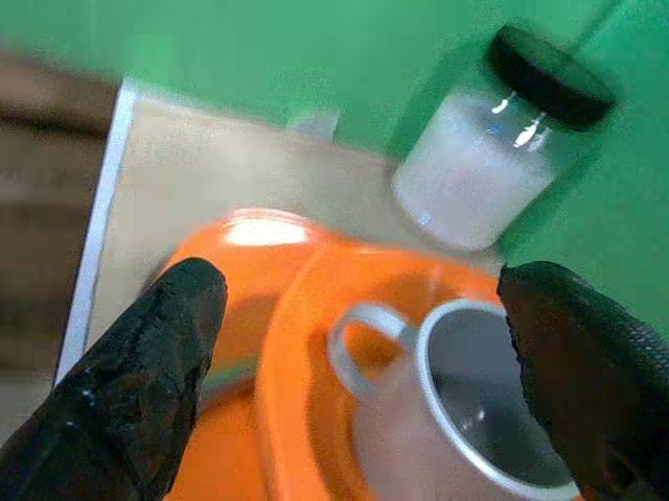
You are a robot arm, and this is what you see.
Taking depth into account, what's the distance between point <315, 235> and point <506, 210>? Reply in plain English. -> That's roughly 143 mm.
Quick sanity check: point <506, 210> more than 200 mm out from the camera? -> yes
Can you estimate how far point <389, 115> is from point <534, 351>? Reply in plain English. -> That's roughly 309 mm.
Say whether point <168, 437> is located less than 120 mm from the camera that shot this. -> yes
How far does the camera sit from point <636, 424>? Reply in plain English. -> Close to 61 mm.
